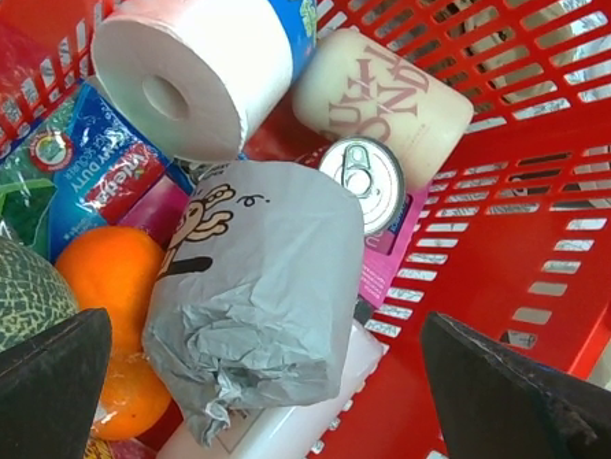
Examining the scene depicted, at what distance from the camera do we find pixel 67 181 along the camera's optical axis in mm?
315

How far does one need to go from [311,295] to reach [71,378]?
0.154 m

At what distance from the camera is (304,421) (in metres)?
0.325

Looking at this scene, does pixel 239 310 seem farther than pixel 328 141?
No

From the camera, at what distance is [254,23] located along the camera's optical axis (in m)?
0.313

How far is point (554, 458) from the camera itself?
82mm

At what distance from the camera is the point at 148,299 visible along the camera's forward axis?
0.949ft

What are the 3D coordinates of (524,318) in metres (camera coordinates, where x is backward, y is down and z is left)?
(-0.299, 0.049, -0.120)

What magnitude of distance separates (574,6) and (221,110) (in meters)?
0.206

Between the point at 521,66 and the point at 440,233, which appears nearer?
the point at 521,66

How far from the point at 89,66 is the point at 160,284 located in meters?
0.156

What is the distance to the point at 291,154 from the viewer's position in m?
0.443

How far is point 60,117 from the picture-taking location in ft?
1.040

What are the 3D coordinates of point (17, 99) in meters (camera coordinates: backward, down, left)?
(-0.281, -0.070, 0.155)

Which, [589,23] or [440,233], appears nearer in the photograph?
[589,23]

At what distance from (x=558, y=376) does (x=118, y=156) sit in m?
0.289

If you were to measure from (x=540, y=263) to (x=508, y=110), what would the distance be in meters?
0.129

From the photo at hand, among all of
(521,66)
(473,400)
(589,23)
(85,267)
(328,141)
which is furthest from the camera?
(328,141)

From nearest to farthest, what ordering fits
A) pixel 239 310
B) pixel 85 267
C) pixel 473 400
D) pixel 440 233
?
pixel 473 400 → pixel 239 310 → pixel 85 267 → pixel 440 233

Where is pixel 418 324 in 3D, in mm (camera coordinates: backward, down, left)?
(-355, 62, -74)

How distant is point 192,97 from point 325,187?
0.094m

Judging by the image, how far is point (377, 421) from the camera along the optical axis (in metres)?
0.320

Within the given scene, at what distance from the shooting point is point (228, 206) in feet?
0.944
